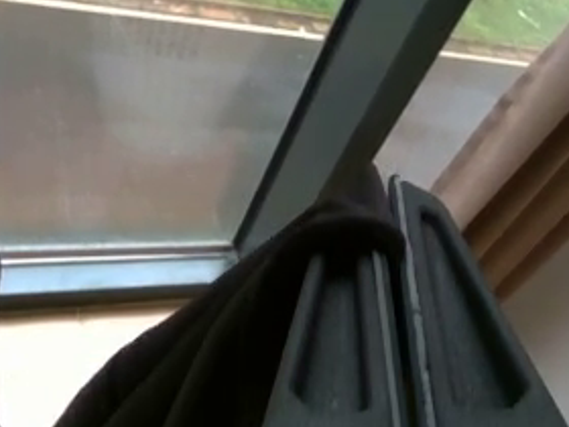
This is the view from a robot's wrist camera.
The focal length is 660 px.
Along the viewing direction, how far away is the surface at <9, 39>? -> roughly 987 mm
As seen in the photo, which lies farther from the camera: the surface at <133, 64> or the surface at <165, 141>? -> the surface at <165, 141>
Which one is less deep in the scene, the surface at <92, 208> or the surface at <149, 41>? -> the surface at <149, 41>
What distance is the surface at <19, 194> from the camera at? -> roughly 1274 mm
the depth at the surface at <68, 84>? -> roughly 1077 mm
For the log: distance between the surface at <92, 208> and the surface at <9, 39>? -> roughly 439 mm
